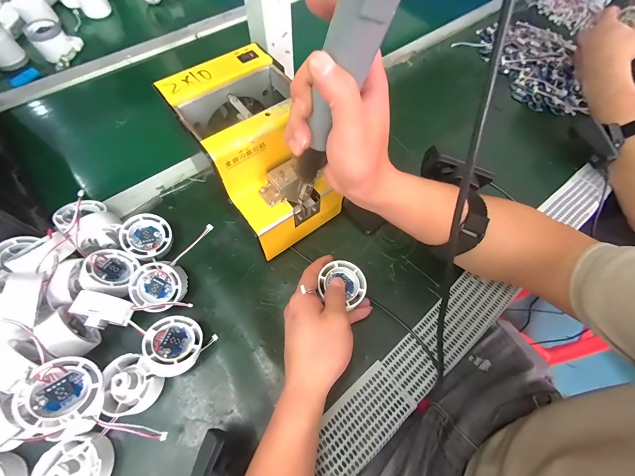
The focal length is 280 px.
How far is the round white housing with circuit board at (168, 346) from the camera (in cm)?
29.2
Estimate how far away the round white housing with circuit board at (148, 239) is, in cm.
34.8
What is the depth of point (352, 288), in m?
0.30
